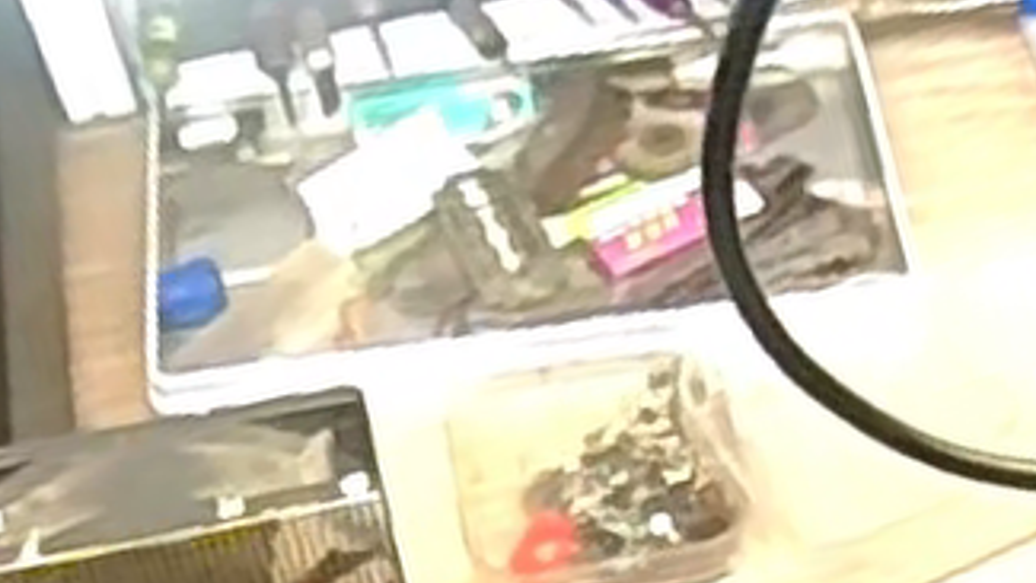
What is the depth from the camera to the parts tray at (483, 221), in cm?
51.3
